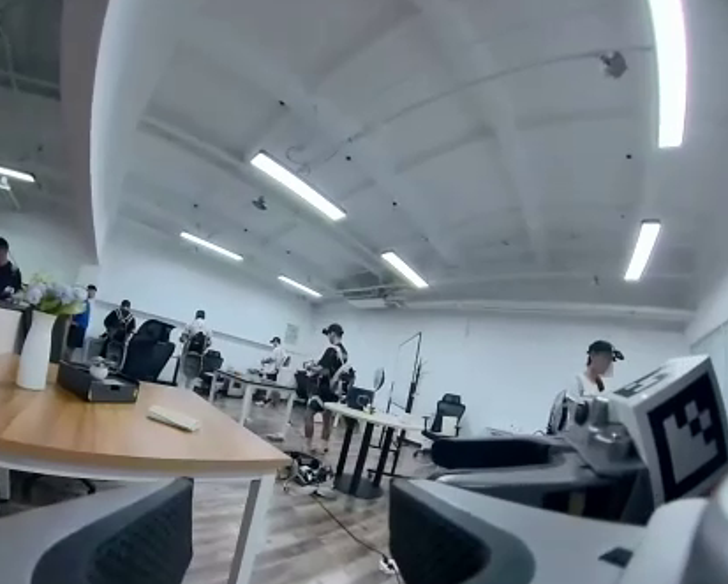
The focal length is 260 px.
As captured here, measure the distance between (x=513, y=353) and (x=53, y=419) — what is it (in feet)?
17.849

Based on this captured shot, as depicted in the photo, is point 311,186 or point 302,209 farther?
point 302,209

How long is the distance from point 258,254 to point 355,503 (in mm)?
5134

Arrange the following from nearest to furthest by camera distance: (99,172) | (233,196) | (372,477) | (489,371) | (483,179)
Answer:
(99,172) < (372,477) < (483,179) < (233,196) < (489,371)

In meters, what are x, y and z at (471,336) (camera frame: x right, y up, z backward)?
(2.046, -0.767, -5.063)

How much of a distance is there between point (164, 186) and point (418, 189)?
3864 millimetres

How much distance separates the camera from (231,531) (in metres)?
0.956

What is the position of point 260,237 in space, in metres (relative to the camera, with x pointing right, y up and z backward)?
(-2.003, 1.153, -5.091)

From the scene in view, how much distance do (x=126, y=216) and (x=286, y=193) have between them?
3.286 m

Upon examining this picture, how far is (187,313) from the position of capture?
454.7cm

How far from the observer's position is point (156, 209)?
3.894m

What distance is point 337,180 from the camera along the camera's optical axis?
3.786 meters

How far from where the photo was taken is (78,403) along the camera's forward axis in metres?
0.421

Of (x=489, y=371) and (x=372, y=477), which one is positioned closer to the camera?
(x=372, y=477)

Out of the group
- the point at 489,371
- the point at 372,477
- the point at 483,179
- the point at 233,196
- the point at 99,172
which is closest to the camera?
the point at 99,172

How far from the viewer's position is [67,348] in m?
2.690

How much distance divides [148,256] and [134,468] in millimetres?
5469

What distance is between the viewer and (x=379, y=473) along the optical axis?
2273 millimetres

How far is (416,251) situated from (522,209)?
1975 mm

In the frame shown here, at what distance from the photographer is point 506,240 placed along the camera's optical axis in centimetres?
453.4

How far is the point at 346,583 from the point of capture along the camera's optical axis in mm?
825

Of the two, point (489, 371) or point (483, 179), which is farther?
point (489, 371)

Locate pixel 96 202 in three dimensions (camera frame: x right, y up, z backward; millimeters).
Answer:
(-2573, 1110, -1864)
